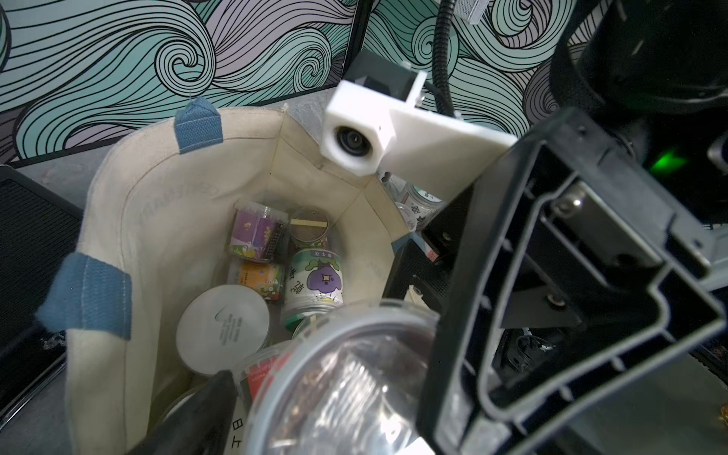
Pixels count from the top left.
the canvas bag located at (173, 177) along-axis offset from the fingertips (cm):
16.2
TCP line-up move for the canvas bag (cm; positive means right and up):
(-16.7, 2.6)
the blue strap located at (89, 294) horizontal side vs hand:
left
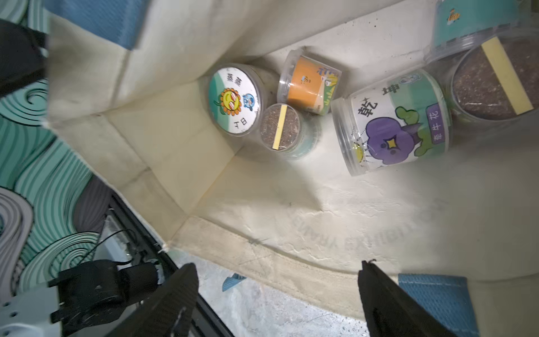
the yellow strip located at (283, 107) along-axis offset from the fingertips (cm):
16.5
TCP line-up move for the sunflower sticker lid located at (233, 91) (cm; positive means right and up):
(-5.3, 6.1)
